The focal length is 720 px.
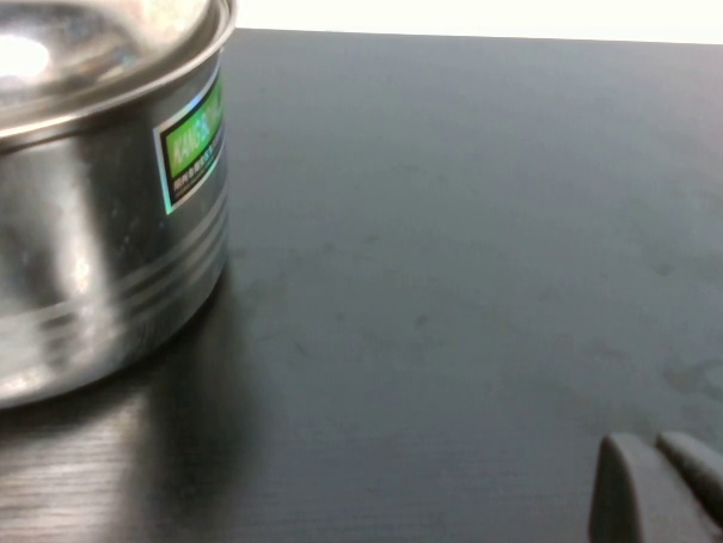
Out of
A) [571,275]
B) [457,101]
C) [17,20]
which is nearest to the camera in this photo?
[17,20]

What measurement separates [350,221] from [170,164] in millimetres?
157

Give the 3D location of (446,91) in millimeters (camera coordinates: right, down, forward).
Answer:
(60, -128, 521)

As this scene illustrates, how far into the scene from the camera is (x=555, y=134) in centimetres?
48.7

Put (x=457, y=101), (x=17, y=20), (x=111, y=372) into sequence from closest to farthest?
1. (x=17, y=20)
2. (x=111, y=372)
3. (x=457, y=101)

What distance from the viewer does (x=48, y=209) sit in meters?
0.213

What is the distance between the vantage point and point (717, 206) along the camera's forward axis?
0.444 meters

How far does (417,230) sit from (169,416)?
0.558 feet

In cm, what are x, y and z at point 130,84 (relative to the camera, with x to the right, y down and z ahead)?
(-6.6, -5.4, 21.2)

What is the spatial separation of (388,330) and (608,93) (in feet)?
1.021

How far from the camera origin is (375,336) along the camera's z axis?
328 mm

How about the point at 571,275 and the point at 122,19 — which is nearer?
the point at 122,19

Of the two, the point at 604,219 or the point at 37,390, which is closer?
the point at 37,390

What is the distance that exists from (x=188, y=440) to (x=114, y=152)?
0.115 m

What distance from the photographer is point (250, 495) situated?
0.262 meters

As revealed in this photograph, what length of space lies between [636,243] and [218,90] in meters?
0.251

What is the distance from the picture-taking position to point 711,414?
0.320 meters

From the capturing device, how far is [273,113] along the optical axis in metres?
0.472

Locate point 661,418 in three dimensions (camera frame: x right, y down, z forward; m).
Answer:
(0.129, 0.063, 0.313)

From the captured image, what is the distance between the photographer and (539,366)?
0.328 meters

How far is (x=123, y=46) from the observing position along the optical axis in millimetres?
221

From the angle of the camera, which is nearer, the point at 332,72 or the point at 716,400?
the point at 716,400

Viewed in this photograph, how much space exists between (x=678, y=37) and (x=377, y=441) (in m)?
0.515
